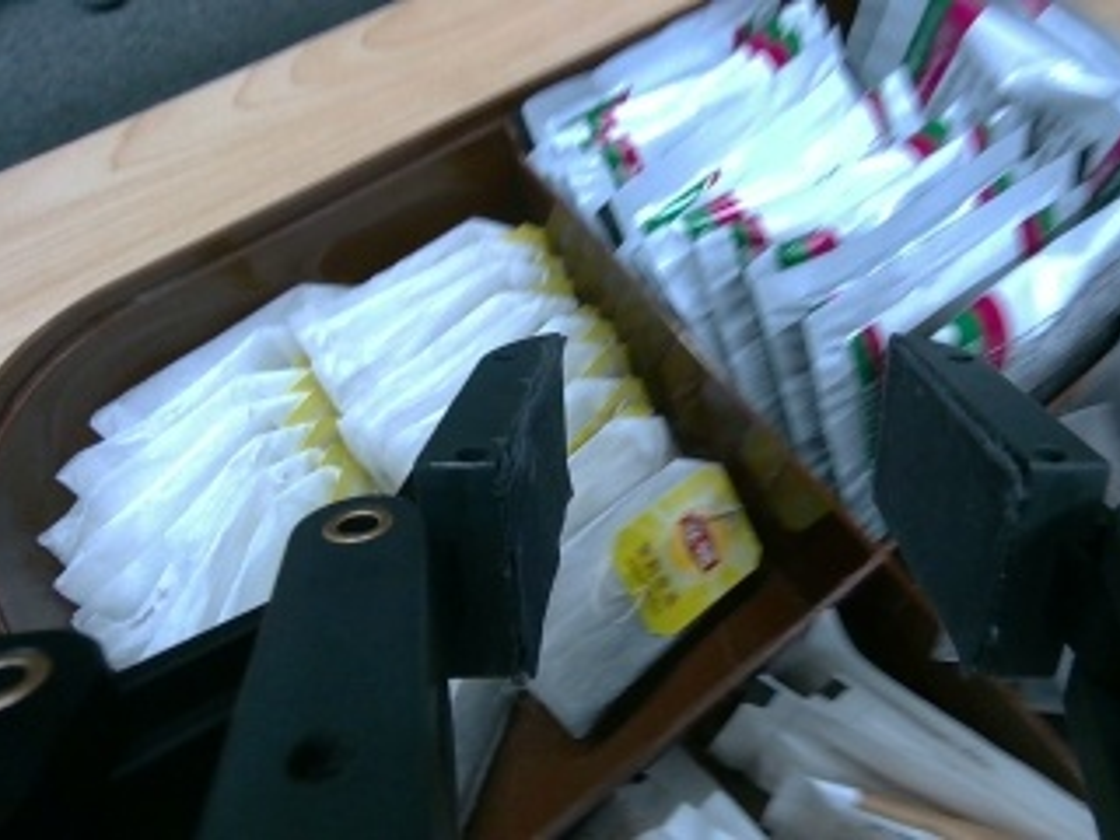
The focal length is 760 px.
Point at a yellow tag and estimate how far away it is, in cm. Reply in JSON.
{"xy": [684, 554], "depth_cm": 16.2}
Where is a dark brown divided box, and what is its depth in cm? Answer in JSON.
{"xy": [348, 225], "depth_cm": 16.5}
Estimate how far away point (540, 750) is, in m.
0.16
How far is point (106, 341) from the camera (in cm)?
14.5
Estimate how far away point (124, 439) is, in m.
0.15
